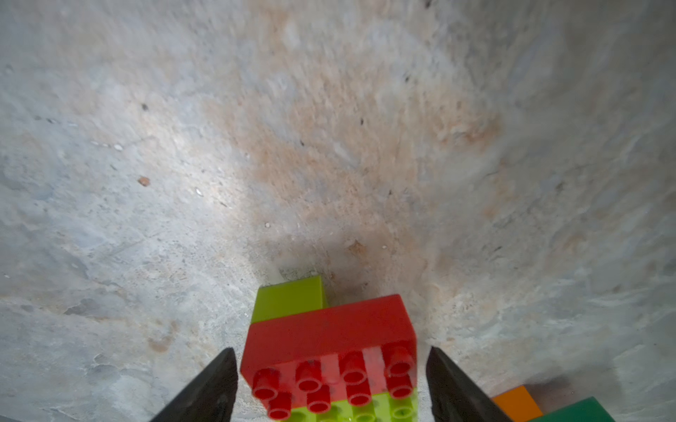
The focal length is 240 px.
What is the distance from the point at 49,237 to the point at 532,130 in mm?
197

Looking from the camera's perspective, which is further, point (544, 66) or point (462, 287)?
point (462, 287)

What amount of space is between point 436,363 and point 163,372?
157 mm

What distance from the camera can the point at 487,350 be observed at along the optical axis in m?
0.16

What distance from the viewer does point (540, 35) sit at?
76mm

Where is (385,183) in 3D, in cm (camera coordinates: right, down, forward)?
(2.3, -1.5, 9.6)

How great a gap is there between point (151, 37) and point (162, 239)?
0.225 feet

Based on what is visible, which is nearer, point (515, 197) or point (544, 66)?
point (544, 66)

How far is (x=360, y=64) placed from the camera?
77mm

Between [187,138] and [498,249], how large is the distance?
0.14m

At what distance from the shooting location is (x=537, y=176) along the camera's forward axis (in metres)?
0.10

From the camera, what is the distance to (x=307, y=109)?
8.2cm

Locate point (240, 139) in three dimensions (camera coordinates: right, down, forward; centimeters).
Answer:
(-3.1, -2.8, 8.5)

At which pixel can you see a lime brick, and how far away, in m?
(288, 298), 0.107 m

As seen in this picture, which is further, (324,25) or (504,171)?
(504,171)

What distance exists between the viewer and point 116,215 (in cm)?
9.5

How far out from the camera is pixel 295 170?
0.09 meters

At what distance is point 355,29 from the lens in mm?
72
